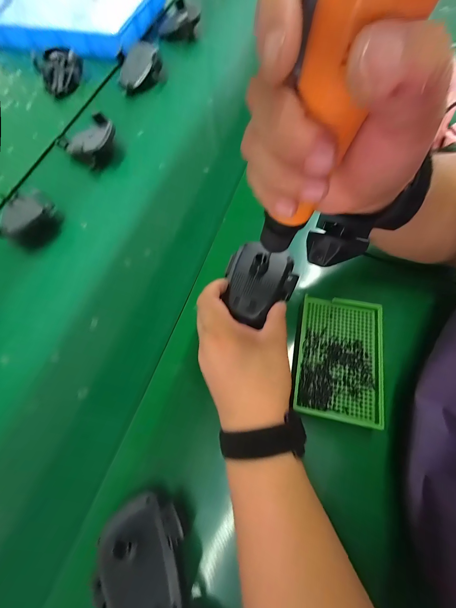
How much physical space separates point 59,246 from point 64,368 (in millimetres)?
200

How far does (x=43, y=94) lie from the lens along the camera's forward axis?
20.22 inches

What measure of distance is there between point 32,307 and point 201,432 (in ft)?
1.03

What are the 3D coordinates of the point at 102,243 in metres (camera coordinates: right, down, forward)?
(-0.209, -0.100, 0.399)

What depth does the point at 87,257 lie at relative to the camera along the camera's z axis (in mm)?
392

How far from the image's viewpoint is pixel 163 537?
0.717ft

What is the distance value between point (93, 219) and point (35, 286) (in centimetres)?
14.0

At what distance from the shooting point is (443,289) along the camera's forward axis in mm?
312

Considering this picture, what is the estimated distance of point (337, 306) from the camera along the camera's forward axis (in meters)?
0.30

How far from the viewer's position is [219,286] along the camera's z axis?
251 mm

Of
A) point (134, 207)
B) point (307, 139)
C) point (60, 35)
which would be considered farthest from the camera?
point (60, 35)

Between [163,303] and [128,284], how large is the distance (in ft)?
0.21

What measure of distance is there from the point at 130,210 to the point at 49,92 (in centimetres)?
37.6

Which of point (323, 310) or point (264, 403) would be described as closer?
point (264, 403)

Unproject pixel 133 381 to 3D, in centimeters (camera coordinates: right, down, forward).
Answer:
(-13.9, 11.4, 35.3)

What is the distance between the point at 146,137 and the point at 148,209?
0.19 m

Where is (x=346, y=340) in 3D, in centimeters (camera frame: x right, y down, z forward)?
(14.2, 4.4, 28.8)

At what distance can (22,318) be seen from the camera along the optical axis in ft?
1.18

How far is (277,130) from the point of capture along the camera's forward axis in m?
0.11

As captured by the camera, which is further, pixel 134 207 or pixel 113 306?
pixel 134 207

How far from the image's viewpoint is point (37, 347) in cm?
34.0

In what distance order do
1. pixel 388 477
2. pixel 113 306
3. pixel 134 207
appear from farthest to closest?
pixel 134 207 > pixel 113 306 > pixel 388 477

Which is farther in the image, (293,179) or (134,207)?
(134,207)
